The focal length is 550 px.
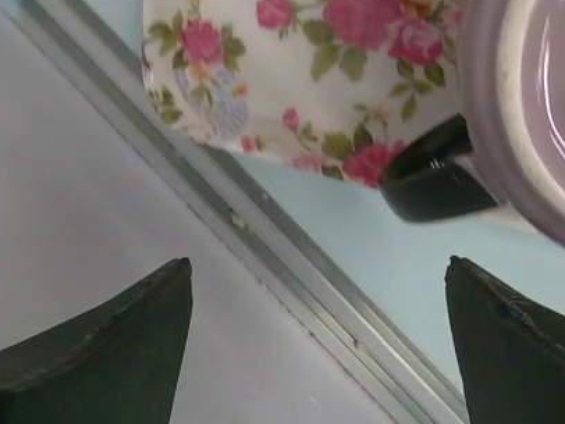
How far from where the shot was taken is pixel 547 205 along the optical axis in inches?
3.79

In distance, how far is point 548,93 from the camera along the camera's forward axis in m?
0.09

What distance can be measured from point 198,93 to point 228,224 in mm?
93

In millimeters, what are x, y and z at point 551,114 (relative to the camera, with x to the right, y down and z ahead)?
(48, -17, 92)

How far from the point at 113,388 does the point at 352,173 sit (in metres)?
0.11

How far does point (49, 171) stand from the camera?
0.823ft

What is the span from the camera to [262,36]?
0.19 metres

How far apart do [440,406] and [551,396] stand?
17.6 cm

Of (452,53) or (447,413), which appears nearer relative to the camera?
(452,53)

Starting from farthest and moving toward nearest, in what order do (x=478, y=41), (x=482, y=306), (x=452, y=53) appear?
(x=452, y=53) → (x=482, y=306) → (x=478, y=41)

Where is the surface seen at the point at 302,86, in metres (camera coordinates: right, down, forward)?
(0.007, -0.045, 0.194)

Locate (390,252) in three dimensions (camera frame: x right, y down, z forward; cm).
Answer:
(4.2, 1.5, 20.6)

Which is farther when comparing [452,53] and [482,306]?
[452,53]

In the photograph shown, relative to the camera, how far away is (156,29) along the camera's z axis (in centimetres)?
19.5

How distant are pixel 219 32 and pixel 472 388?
0.482 feet

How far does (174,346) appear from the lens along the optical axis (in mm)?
134

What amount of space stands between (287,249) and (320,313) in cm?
6.3

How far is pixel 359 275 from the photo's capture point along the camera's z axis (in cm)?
21.4

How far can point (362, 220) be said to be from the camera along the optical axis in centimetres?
20.6

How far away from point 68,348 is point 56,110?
0.21 meters

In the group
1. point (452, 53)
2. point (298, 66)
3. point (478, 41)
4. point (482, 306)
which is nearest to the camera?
point (478, 41)

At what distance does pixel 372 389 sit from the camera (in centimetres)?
29.5

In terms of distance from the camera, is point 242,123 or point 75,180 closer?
point 242,123
